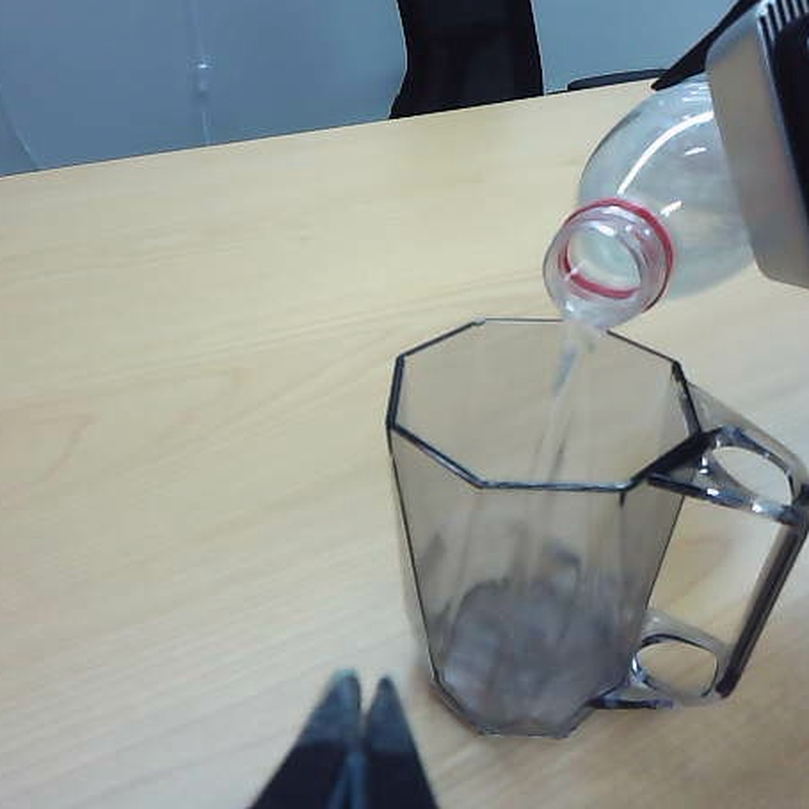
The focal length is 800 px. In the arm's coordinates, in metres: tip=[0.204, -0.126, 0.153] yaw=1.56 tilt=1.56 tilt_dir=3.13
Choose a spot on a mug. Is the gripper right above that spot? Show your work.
Mug: at (536, 527)
Spot straight below the gripper: below the image
Gap right in the image ~ 0.028 m
Gap up in the image ~ 0.081 m
Image right, in the arm's axes = (cos(yaw), sin(yaw)) = (cos(1.56), sin(1.56)) = (0.011, 1.000)
Image up, in the arm's axes = (-sin(yaw), cos(yaw)) = (-1.000, 0.011)
Move = gap right * image right + gap up * image up = 0.028 * (0.011, 1.000) + 0.081 * (-1.000, 0.011) = (-0.081, 0.029) m
Goal = tip + move = (0.204, -0.126) + (-0.081, 0.029) = (0.123, -0.097) m
Length of the move = sqrt((-0.081)**2 + 0.029**2) = 0.086 m
Lined up (within 0.02 m)? 0.086 >= 0.02, so no
